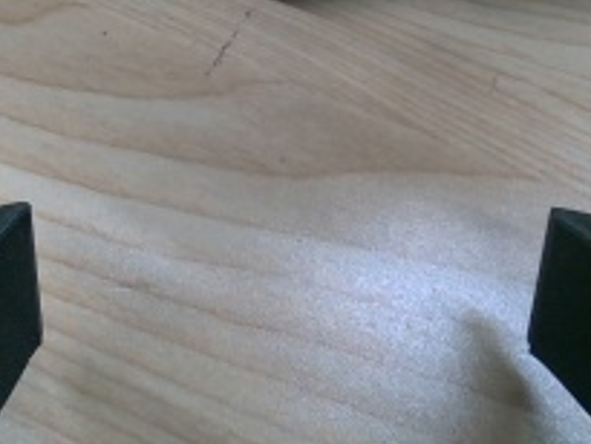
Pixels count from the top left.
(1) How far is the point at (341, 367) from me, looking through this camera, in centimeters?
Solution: It's 7.7cm away.
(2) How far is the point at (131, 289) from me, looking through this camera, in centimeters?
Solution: It's 8.0cm away.
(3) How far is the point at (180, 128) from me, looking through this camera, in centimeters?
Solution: It's 9.2cm away.
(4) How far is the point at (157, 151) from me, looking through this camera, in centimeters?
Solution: It's 9.0cm away.
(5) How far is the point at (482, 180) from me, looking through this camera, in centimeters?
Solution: It's 8.9cm away.
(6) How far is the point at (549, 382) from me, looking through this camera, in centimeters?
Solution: It's 7.7cm away.
